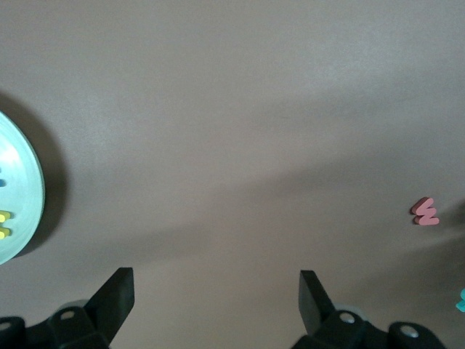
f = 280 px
The pale mint plate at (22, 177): how far in front of the fingers, along the direction the hand points? [meters]
=> around 0.142 meters
lateral delta fingertips to the pale mint plate
[meters]
=> 0.220 meters to the left
Quick one: in the hand's frame, is the pale mint plate up or down from the tool line, and how far? [meters]
=> 0.050 meters up
